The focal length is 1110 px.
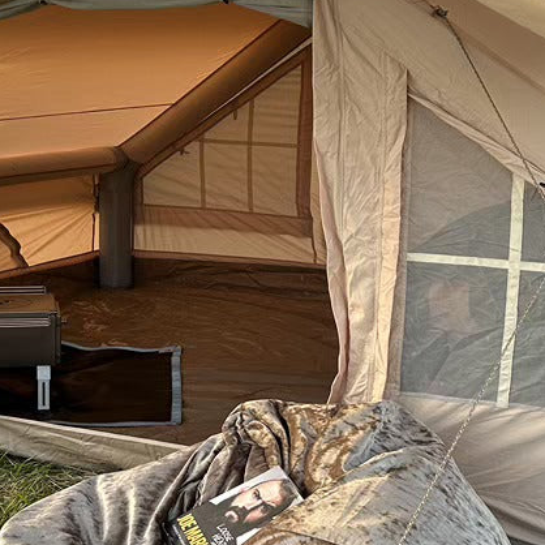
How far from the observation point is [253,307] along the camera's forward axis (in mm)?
5068

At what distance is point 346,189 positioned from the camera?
2896mm

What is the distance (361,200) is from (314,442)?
2.10 feet

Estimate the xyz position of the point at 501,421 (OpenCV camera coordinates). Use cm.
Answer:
(58, 37, 280)

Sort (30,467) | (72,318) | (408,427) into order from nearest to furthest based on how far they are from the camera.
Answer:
(408,427)
(30,467)
(72,318)

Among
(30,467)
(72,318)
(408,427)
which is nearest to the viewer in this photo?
(408,427)

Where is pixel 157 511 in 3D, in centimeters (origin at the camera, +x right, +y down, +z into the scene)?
(-28, 58, 267)

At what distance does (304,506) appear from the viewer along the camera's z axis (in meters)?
2.36

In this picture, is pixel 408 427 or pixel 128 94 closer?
pixel 408 427

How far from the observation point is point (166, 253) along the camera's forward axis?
18.7 ft

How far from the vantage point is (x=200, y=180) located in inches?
221

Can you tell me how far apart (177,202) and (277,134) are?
0.65 metres

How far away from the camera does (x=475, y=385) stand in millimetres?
2819

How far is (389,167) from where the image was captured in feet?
9.32

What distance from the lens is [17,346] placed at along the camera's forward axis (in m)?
3.85

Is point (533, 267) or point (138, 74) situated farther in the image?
point (138, 74)

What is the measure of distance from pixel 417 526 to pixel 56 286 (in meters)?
3.42

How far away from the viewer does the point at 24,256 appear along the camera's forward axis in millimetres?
5436

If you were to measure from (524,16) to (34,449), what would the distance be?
1.93 meters

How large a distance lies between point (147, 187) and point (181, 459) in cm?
298

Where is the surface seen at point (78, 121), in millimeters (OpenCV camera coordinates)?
(-939, -731, 5369)

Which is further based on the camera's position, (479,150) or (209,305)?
(209,305)

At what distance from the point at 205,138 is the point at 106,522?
10.3 feet
